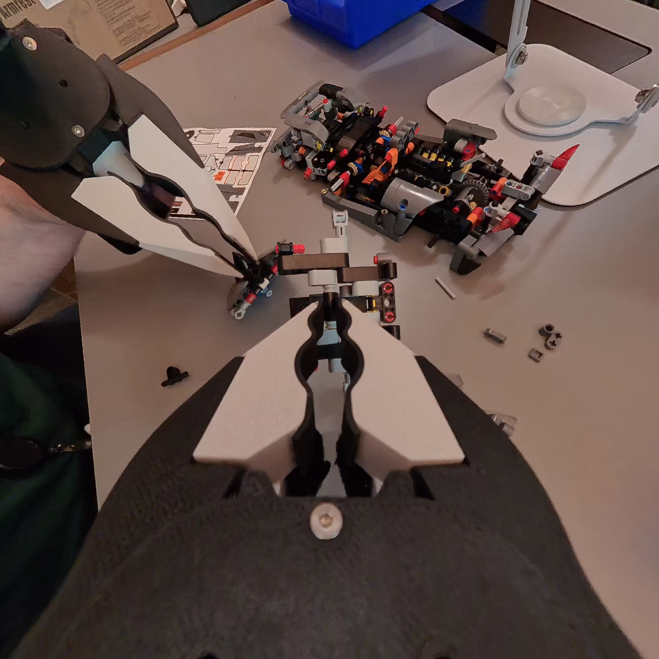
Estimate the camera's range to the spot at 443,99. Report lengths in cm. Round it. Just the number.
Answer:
33
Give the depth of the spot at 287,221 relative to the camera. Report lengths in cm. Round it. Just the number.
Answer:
30
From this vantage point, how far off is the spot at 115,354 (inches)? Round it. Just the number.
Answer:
11
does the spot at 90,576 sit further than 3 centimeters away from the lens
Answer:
yes
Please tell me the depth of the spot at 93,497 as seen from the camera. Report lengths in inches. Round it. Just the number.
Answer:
9
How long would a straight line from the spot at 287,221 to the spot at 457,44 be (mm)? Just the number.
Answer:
350
